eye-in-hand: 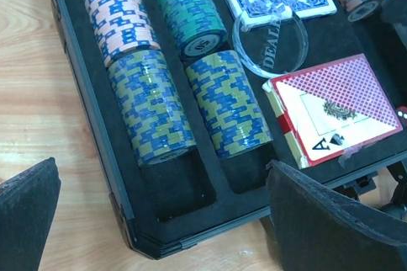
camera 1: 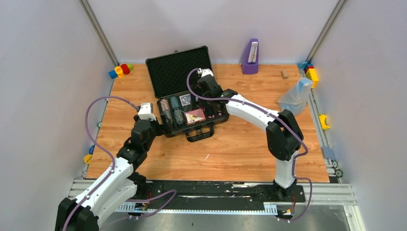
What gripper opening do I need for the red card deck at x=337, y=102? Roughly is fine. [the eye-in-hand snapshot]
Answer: Approx. 6 centimeters
